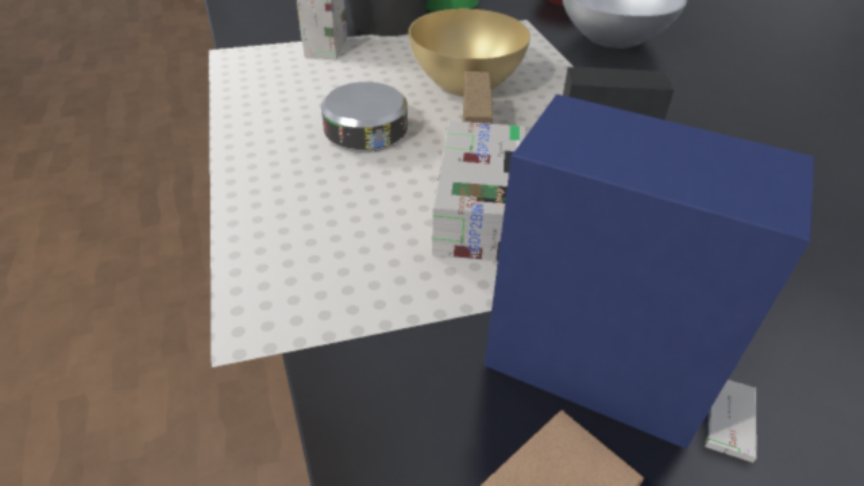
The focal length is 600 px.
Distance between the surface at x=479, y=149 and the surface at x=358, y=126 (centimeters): 12.6
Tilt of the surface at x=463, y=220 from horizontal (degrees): 90
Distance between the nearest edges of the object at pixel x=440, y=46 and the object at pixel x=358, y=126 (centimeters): 4.7
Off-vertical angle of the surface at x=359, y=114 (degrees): 89
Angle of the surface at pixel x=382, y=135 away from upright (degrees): 0
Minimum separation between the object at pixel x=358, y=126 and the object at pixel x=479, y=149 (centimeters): 5.8
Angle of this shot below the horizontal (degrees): 42
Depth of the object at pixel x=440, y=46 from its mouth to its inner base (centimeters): 5.6
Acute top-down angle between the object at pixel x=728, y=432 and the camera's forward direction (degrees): 20
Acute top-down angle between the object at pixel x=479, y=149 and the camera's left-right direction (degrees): 84
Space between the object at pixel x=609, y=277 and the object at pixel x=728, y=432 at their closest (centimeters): 0.5
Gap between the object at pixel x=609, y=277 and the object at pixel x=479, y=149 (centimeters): 3.7
